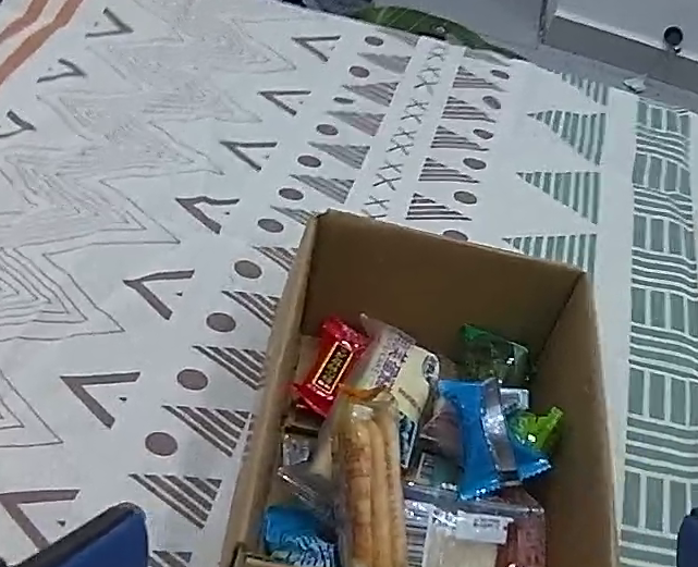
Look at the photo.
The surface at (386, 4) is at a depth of 1.67 metres.
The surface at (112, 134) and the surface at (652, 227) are 0.43 metres apart.
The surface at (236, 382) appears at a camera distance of 0.46 metres.
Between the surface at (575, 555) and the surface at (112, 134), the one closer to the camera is the surface at (575, 555).
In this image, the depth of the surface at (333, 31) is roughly 0.74 metres.
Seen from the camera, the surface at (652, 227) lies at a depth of 0.61 metres.
